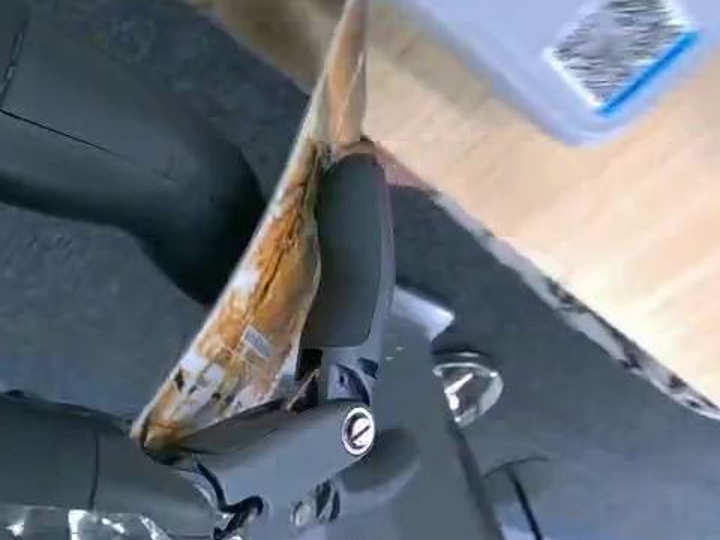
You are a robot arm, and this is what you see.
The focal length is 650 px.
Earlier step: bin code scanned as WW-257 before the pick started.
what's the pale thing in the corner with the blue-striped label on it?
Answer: It looks like part of a whitish plastic bin or container, cut off by the frame.
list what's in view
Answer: Dark grey gripper parts, a thin brown-orange and white item, a pale container with a label, a light wood surface and a dark grey textured surface.
How far does the QR label at x=620, y=36 lie from the point of view of this shot?
Answer: 0.4 ft
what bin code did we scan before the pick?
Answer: The scanned bin code was WW-257.
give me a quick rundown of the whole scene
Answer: A dark grey gripper is against a thin, patterned brown and white item that looks like a flat package. A light wood surface with a pale plastic container sits at the upper right. The background on the left is dark grey and textured, and the picture is a bit blurry.
